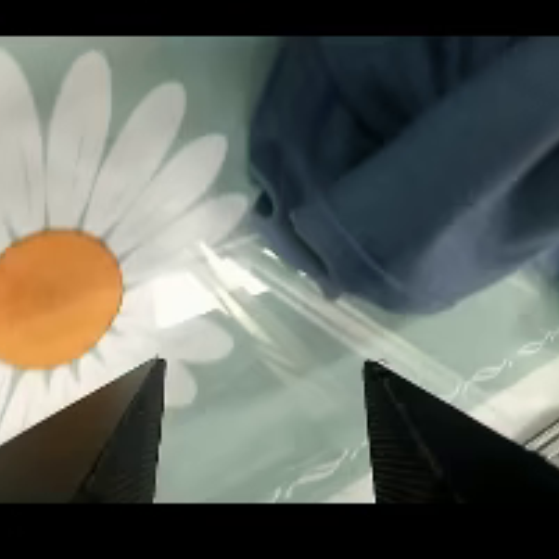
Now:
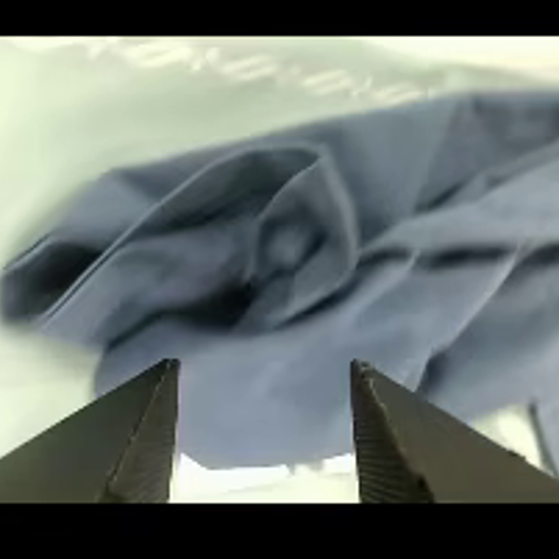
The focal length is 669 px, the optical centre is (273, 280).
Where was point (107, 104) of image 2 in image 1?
out of view
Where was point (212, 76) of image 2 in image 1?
out of view
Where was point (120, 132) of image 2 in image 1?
out of view
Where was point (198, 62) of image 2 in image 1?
out of view
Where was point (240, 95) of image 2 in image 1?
out of view
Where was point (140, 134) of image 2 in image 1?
out of view
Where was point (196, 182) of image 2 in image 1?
out of view
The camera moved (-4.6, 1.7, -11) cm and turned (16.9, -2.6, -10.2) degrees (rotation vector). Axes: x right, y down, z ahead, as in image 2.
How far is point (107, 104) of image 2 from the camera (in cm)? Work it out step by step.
Same point in image 1: out of view, so can't triangulate
Estimated depth ≈ 22.5 cm
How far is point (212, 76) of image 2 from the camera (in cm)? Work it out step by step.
Same point in image 1: out of view, so can't triangulate
Estimated depth ≈ 24.0 cm
